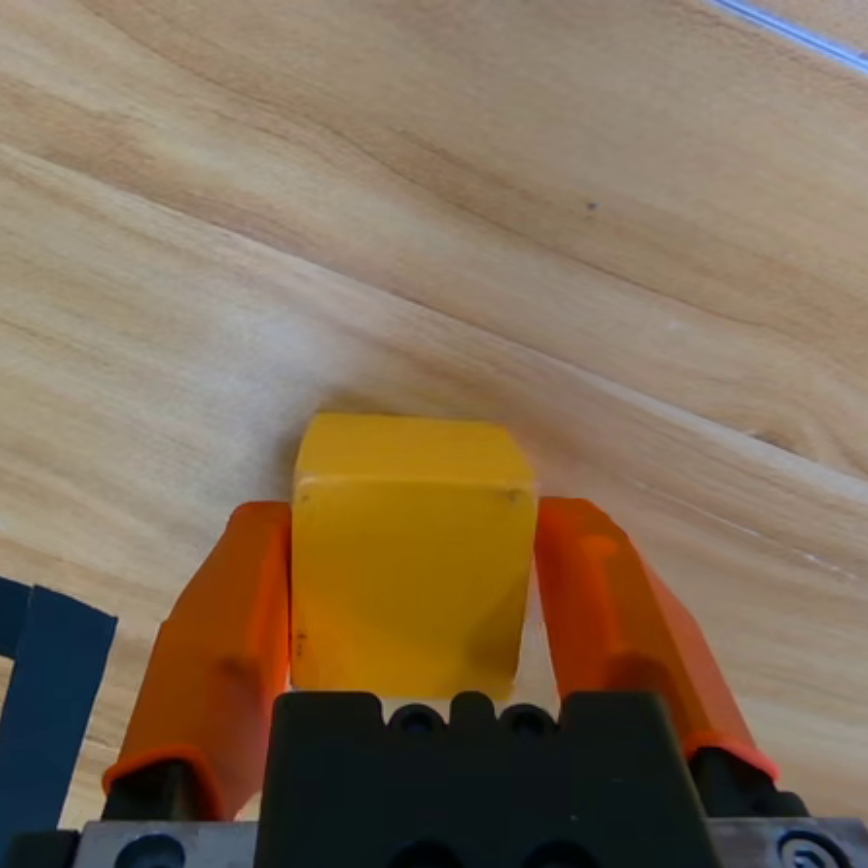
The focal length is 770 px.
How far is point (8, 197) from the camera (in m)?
0.14
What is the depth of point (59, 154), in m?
0.14
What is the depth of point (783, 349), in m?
0.15
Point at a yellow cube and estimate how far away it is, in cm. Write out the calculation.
Location: (413, 506)
Edge pixels: (293, 551), (530, 563)
Size in the image = sqrt((530 - 293)^2 + (563 - 551)^2) = 237 px
True size ≈ 4.0 cm
Distance from the camera = focal length * true size / size in the image = 770 * 4.0 / 237 = 13.0 cm
